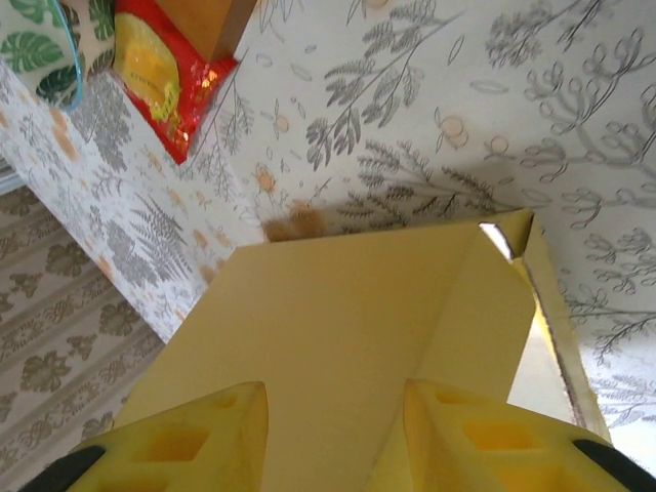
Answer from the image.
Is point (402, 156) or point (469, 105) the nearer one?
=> point (469, 105)
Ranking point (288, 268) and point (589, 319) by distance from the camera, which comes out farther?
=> point (288, 268)
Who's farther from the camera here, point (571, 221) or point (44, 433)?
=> point (44, 433)
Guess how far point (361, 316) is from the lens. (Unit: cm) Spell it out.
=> fifteen centimetres
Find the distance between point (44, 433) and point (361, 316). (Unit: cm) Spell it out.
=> seventy-three centimetres
